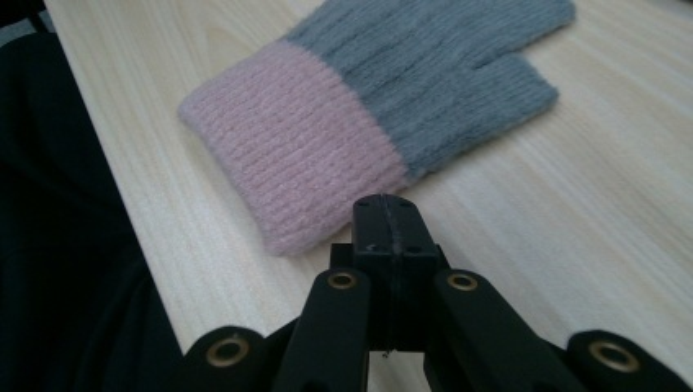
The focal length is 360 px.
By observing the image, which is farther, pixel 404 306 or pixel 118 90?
pixel 118 90

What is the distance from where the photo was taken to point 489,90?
13.2 centimetres

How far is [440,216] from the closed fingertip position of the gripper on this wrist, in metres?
0.026

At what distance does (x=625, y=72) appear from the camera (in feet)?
0.438

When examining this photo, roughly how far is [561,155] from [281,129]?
0.329ft

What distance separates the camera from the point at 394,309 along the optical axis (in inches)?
2.99

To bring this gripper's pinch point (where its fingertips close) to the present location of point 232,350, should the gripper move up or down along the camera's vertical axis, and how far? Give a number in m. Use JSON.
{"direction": "down", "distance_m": 0.018}

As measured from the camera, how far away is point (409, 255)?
0.074 metres

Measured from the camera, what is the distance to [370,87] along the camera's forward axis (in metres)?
0.137

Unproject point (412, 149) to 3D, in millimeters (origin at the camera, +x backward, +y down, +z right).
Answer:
(-127, -17, 24)

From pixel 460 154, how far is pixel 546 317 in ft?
0.198

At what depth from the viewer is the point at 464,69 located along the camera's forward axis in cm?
13.8

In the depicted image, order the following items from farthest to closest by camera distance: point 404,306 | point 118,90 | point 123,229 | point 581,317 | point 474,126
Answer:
1. point 123,229
2. point 118,90
3. point 474,126
4. point 581,317
5. point 404,306

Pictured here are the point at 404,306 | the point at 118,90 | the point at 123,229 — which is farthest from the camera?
the point at 123,229

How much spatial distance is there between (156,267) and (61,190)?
16.7cm

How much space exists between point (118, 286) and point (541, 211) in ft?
0.784

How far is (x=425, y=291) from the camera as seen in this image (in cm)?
7.5

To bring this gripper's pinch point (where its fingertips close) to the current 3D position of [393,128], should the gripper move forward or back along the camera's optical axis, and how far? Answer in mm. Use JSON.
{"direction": "forward", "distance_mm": 19}

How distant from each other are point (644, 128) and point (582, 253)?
5.4 centimetres

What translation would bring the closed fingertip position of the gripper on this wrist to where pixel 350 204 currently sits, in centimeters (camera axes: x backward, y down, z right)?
(-0.7, -0.3, -0.7)

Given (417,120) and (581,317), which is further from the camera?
(417,120)

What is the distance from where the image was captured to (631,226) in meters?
0.113

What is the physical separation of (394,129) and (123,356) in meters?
0.198

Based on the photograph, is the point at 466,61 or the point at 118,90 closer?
the point at 466,61

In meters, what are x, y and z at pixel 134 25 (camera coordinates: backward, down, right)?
(-0.182, -0.088, -0.109)

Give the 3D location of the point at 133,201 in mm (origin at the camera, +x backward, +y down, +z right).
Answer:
(-142, 2, -86)

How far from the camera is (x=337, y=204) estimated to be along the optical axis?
0.394ft
